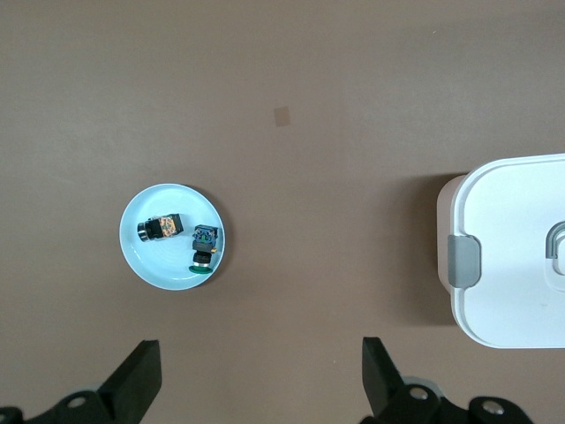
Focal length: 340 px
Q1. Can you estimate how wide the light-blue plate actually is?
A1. 7.3in

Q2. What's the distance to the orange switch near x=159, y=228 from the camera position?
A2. 22.4in

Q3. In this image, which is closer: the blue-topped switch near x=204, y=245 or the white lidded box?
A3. the white lidded box

